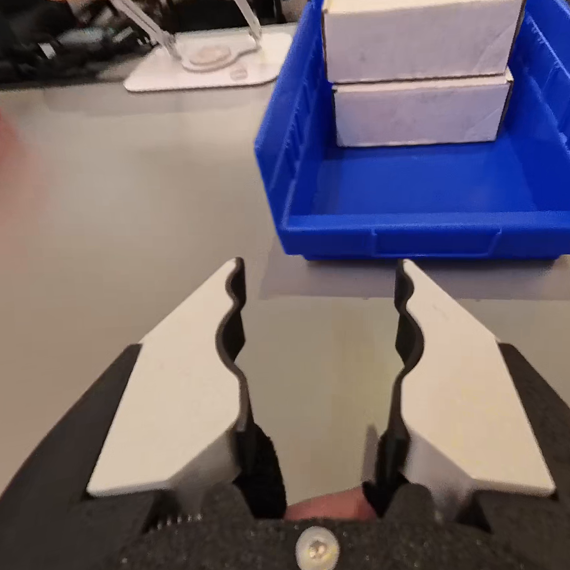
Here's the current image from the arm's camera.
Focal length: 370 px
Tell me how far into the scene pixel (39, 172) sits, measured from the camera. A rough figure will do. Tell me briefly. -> The depth is 18 in.
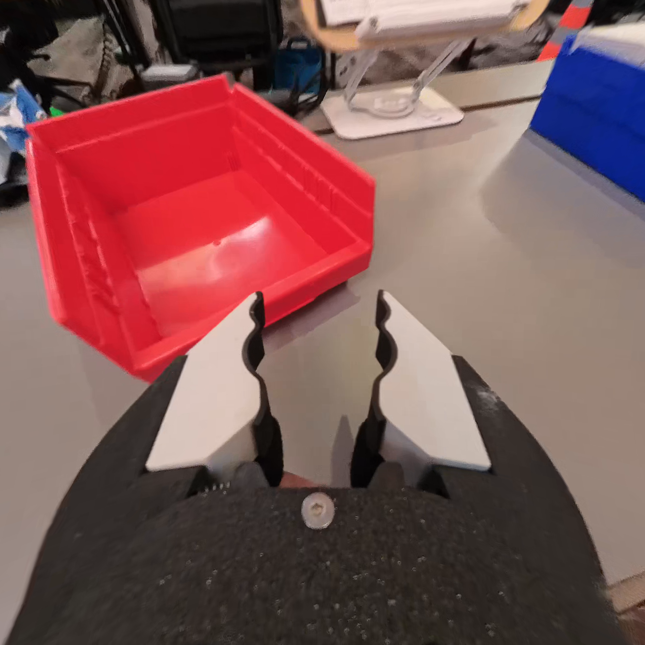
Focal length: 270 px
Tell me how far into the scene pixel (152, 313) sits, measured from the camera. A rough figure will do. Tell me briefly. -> The depth is 10 in.
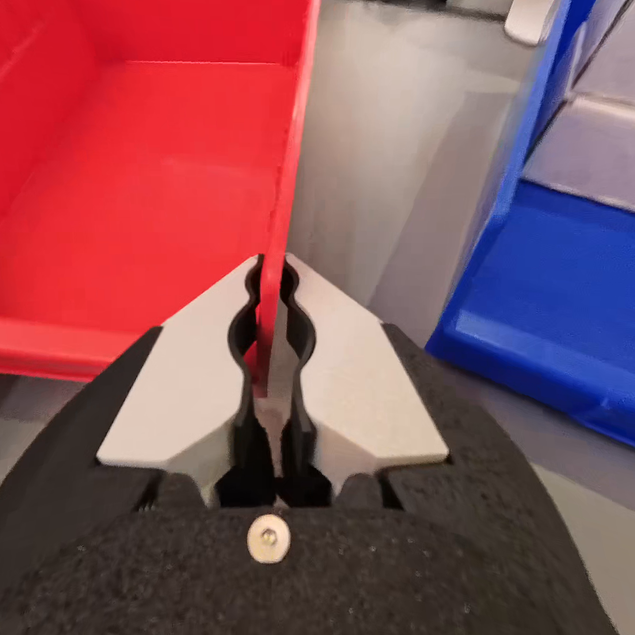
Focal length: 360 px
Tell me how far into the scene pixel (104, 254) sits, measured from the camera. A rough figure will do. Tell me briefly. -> The depth is 8 in.
